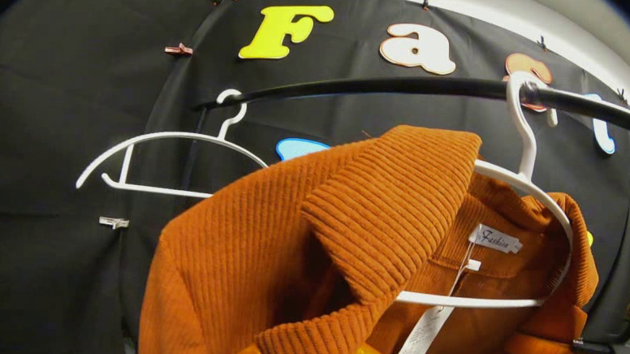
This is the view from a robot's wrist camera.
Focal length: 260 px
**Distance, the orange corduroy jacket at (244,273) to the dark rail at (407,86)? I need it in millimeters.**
201mm

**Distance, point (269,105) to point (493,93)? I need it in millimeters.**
657mm

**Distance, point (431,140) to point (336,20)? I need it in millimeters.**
872mm

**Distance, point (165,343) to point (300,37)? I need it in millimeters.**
908mm

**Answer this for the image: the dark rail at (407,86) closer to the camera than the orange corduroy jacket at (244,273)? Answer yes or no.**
no

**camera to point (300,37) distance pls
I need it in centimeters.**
75cm

